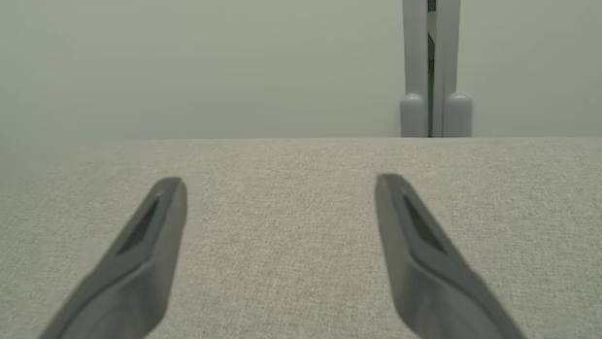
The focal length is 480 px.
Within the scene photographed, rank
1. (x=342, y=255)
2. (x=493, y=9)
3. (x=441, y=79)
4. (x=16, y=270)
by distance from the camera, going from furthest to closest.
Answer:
(x=441, y=79), (x=493, y=9), (x=16, y=270), (x=342, y=255)

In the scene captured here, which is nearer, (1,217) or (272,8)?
(1,217)

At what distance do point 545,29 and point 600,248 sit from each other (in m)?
0.49

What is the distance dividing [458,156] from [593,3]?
16.45 inches

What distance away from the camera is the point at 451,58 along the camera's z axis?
743 mm

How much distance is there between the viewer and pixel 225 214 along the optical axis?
0.37 metres

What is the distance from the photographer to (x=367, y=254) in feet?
1.02

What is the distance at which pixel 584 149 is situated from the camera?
396mm

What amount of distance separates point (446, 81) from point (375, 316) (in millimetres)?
571

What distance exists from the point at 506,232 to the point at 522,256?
0.073 ft

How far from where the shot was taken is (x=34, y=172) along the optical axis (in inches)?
18.81

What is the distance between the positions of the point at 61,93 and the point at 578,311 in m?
0.95

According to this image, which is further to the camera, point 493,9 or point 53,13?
point 53,13

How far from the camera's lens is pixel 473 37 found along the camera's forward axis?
71.9 centimetres

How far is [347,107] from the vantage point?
0.82 meters

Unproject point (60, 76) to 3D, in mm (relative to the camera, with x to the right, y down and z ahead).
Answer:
(-477, -185, 907)

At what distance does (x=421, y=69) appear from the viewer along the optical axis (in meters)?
0.77

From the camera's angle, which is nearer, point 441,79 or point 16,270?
point 16,270

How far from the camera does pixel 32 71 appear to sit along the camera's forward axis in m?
0.91

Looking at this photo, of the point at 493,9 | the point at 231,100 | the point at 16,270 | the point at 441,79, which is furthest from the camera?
the point at 231,100

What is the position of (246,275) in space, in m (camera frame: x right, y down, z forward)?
(-0.036, 0.068, 0.309)

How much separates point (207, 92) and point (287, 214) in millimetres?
559

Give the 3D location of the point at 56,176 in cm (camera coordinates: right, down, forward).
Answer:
(-24.5, 0.7, 46.1)
